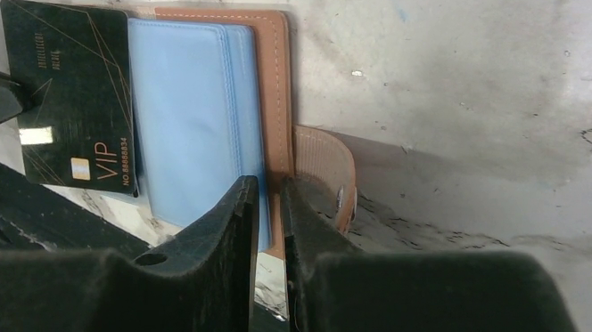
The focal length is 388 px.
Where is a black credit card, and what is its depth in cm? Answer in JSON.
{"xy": [75, 89], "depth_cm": 17.0}
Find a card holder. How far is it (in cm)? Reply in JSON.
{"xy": [274, 81], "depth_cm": 13.3}
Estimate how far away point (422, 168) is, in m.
0.12
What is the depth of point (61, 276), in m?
0.03
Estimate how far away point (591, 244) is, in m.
0.10
